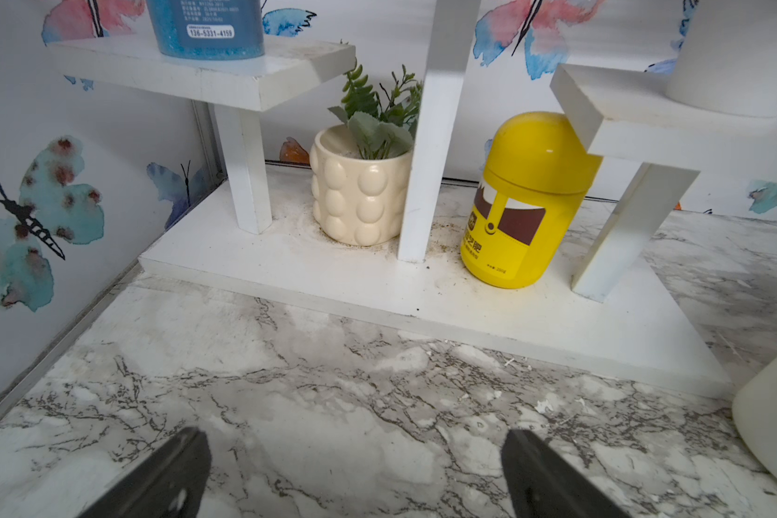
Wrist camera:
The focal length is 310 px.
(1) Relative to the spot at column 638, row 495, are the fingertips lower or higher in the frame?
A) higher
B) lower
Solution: A
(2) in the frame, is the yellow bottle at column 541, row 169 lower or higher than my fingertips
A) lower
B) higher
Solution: B
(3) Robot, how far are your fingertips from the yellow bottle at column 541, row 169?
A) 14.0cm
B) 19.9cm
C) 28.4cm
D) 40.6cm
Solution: B
